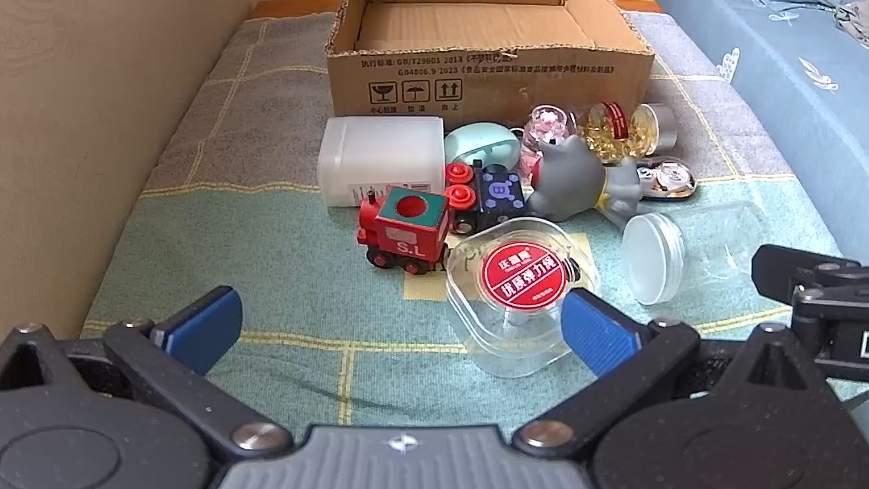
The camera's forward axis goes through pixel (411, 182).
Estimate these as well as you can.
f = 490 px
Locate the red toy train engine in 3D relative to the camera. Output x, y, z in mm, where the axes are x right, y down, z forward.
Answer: 0, 29, 274
